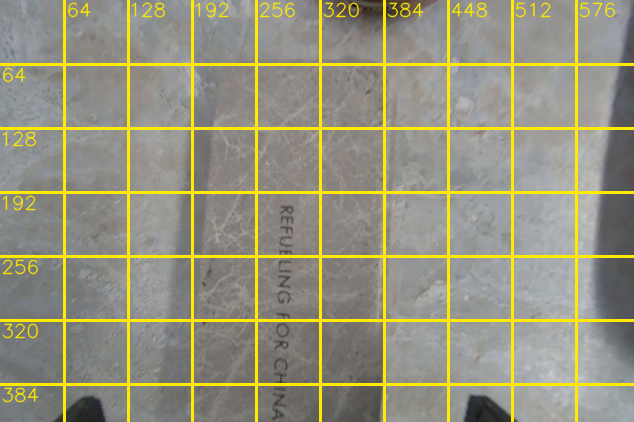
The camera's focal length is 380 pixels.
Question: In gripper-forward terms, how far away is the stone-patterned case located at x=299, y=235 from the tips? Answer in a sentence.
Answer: I'd say 48mm.

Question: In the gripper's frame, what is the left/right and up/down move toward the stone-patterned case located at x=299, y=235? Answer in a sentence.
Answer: It needs 4mm right and 19mm up.

